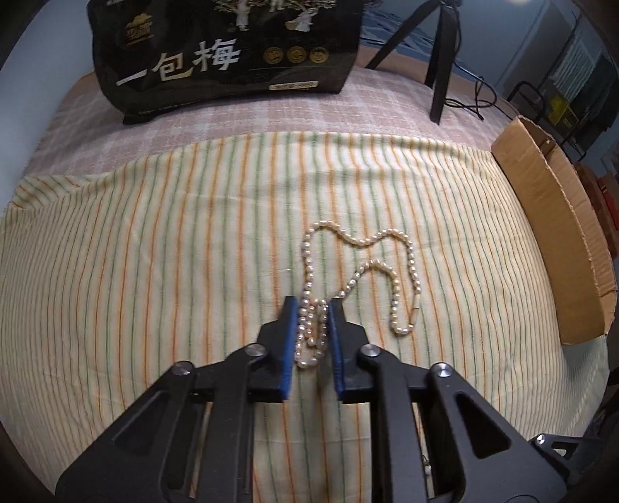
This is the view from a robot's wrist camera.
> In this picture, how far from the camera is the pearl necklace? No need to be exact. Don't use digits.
Twelve centimetres.
